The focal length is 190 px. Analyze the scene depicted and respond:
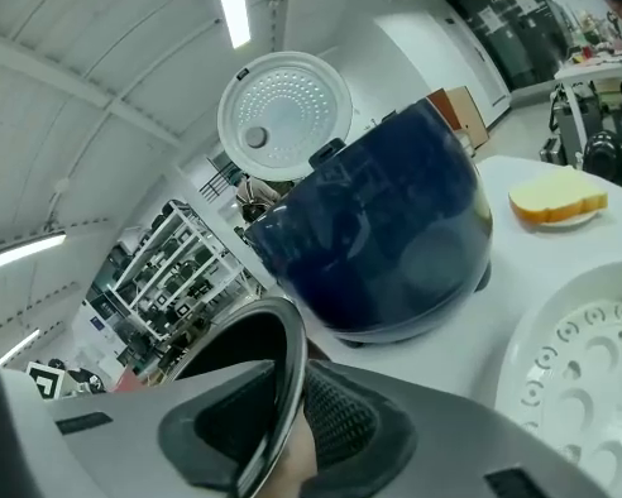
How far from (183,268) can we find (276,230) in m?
3.116

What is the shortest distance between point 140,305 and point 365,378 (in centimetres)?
399.0

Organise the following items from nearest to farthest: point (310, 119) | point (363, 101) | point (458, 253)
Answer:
point (458, 253), point (310, 119), point (363, 101)

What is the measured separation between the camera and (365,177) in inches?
4.82

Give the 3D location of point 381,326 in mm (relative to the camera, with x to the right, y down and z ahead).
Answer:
(65, 70, 162)

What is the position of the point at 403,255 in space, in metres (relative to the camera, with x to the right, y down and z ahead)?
(0.070, 0.004, 0.138)

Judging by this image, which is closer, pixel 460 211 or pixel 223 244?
pixel 460 211

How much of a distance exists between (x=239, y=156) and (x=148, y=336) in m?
4.481

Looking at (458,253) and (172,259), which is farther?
(172,259)

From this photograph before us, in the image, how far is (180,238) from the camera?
2.484 meters

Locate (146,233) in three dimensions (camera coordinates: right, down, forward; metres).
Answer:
(-2.558, -0.299, 2.372)

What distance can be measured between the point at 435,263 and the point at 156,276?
349.1cm

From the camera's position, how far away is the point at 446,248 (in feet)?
0.453

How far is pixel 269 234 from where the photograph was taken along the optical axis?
165 millimetres

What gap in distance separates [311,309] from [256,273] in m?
2.973

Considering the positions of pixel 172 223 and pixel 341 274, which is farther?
pixel 172 223

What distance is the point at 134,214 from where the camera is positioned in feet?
8.534

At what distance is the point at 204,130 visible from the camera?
99.07 inches

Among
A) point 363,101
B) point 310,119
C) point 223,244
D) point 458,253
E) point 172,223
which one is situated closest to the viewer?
point 458,253

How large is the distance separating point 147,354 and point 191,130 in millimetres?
4500

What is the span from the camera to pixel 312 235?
146 mm

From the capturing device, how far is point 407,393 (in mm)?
62

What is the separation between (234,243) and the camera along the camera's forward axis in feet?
9.547
